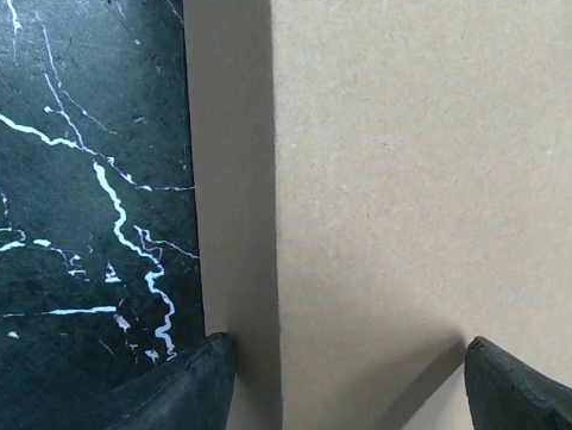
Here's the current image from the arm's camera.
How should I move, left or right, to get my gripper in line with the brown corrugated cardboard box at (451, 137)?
Right

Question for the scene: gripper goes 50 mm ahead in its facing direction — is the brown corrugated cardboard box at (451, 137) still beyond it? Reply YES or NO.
NO

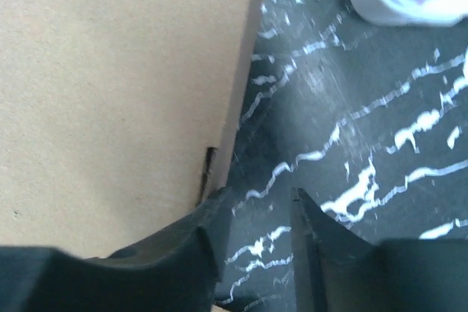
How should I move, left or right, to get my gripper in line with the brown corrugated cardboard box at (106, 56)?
Left

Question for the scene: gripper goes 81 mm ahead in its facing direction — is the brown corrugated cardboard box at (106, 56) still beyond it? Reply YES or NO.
NO

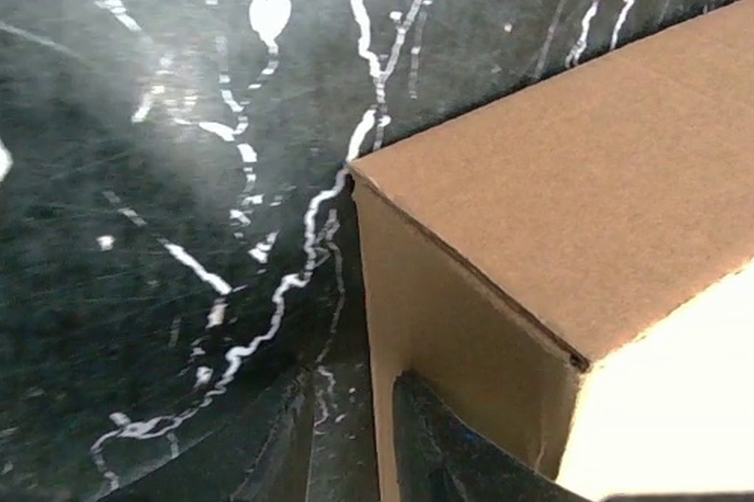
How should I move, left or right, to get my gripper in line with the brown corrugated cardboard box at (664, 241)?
Right

